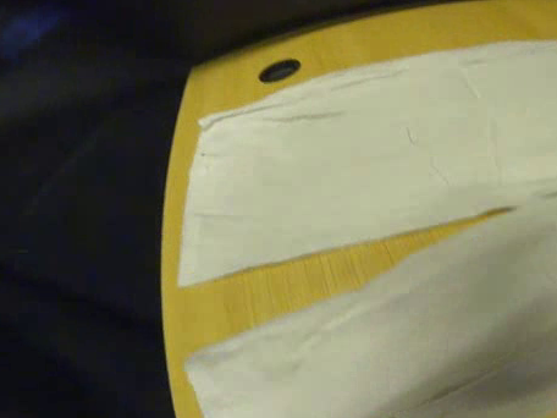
Is the spot at pixel (233,148) more distant from the camera than 20 centimetres? (yes/no) -> yes
Depth estimate for the spot at pixel (392,83), please. Measure in cm. No need to be exact. -> 38 centimetres
closest to cam between the spot at pixel (556,373) and the spot at pixel (265,40)? -> the spot at pixel (556,373)
how far is the spot at pixel (459,99) from the spot at pixel (265,40) in real life
Measure in cm. No need to be exact. -> 33 centimetres
Find the real distance, not the image one, between the spot at pixel (233,148) and the spot at pixel (392,83). Measure in cm. No need to be exact. -> 17 centimetres
what depth is the spot at pixel (475,115) at
Measure in cm. No need to be exact. -> 31 centimetres
Depth check: is the spot at pixel (459,99) in front of the spot at pixel (180,331) from the camera's point of view? (yes/no) -> no
